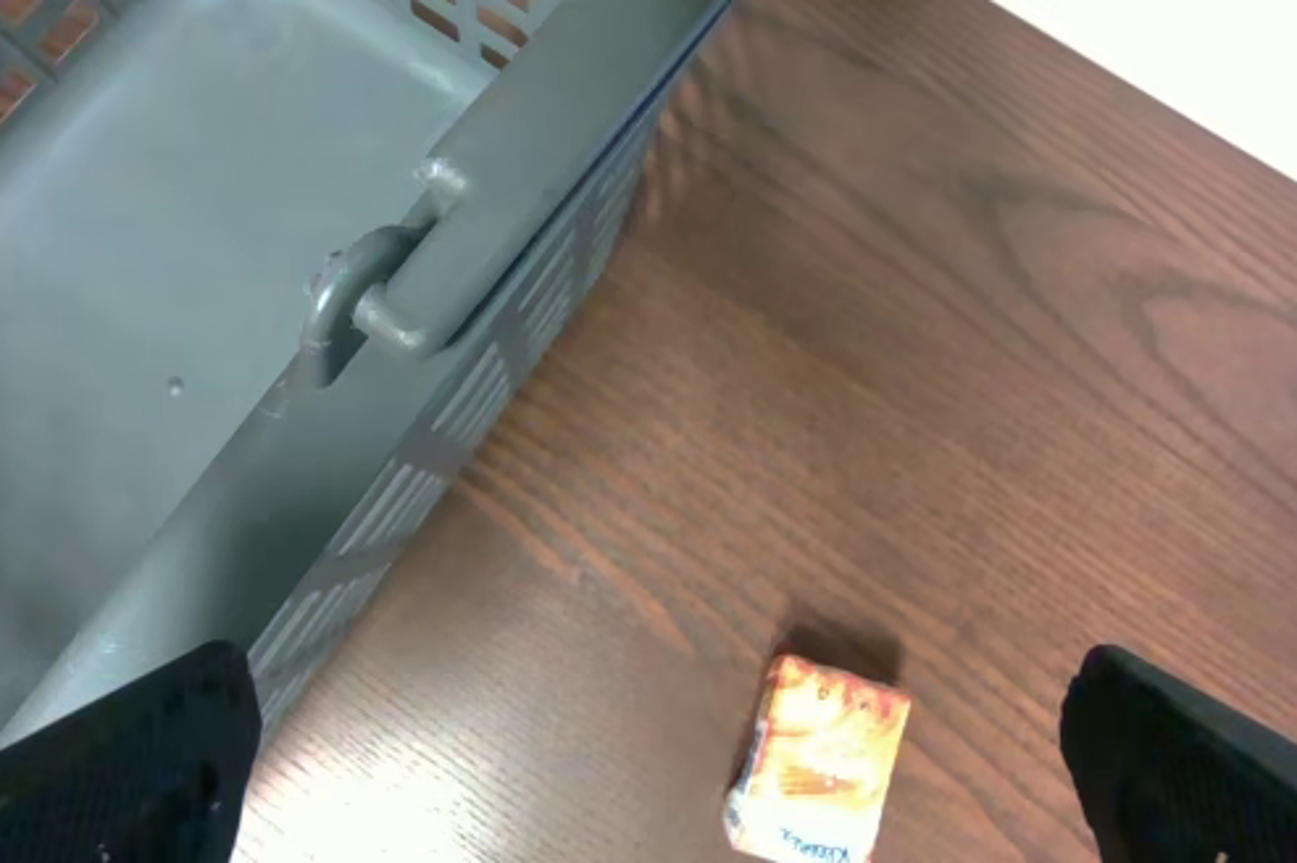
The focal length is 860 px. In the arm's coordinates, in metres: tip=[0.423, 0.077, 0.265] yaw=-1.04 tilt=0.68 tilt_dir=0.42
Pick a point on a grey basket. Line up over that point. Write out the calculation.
Grey basket: at (153, 411)
Spot straight below the gripper: (594, 613)
Gap right in the picture ≈ -0.189 m
Gap up in the picture ≈ 0.082 m
Picture right, in the arm's axes = (cos(yaw), sin(yaw)) = (cos(-1.04), sin(-1.04)) = (0.506, -0.862)
Picture up, in the arm's axes = (-sin(yaw), cos(yaw)) = (0.862, 0.506)
Move = gap right × picture right + gap up × picture up = -0.189 × (0.506, -0.862) + 0.082 × (0.862, 0.506) = (-0.025, 0.204) m
New position = tip + move = (0.423, 0.077) + (-0.025, 0.204) = (0.398, 0.281) m
Length of the move = √((-0.025)² + 0.204²) = 0.206 m
Lined up to begin with (within 0.02 m)? 0.206 ≥ 0.02, so no
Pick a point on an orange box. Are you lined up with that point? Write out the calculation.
Orange box: at (808, 795)
Spot straight below the gripper: (594, 613)
Gap right in the picture ≈ 0.081 m
Gap up in the picture ≈ -0.066 m
Picture right, in the arm's axes = (cos(yaw), sin(yaw)) = (cos(-1.04), sin(-1.04)) = (0.506, -0.862)
Picture up, in the arm's axes = (-sin(yaw), cos(yaw)) = (0.862, 0.506)
Move = gap right × picture right + gap up × picture up = 0.081 × (0.506, -0.862) + (-0.066) × (0.862, 0.506) = (-0.016, -0.103) m
New position = tip + move = (0.423, 0.077) + (-0.016, -0.103) = (0.407, -0.026) m
Length of the move = √((-0.016)² + (-0.103)²) = 0.104 m
Lined up (within 0.02 m)? 0.104 ≥ 0.02, so no
